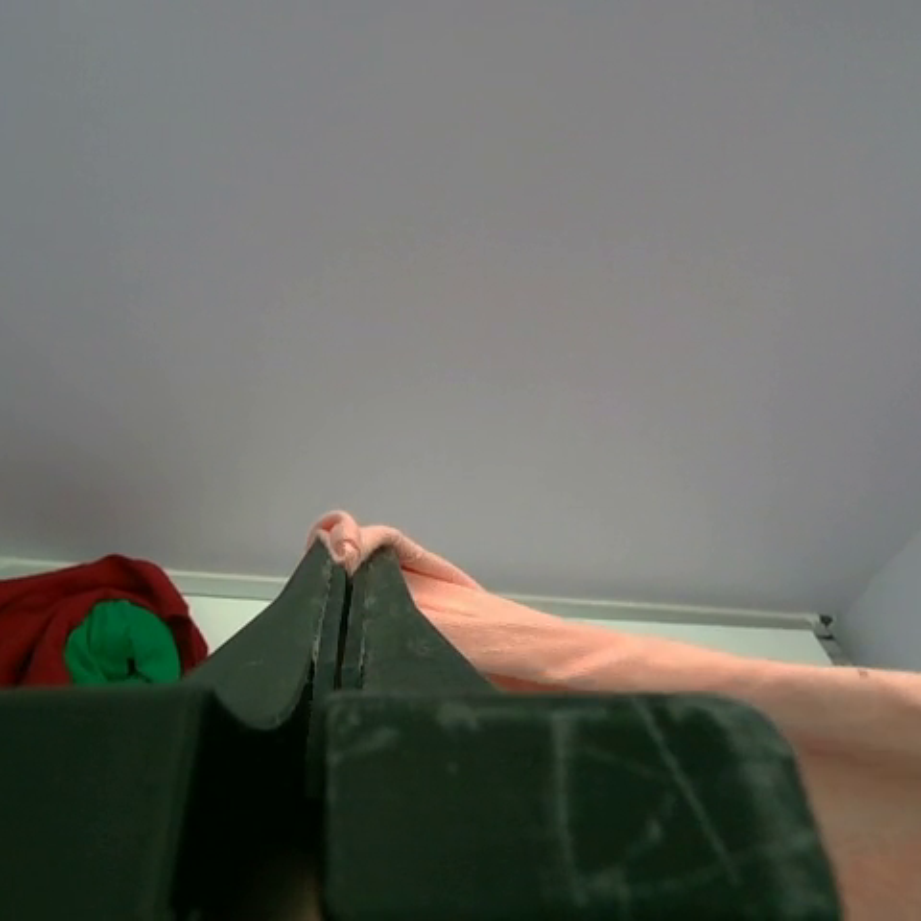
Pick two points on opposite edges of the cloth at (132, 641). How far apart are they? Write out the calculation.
Actual size ≈ 9.5 cm
Opposite edges: (65, 643), (173, 640)
Size in pixels = √((173 − 65)² + (643 − 640)²) = 108 px
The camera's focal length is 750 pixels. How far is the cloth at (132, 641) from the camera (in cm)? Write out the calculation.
Depth = focal length × actual size ÷ size in pixels = 750 × 9.5 ÷ 108 = 66.0 cm
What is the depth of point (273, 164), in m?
0.593
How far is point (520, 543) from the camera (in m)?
0.907
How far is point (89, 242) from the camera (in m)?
0.624
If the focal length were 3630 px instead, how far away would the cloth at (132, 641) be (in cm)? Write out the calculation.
Depth = focal length × actual size ÷ size in pixels = 3630 × 9.5 ÷ 108 = 319.3 cm
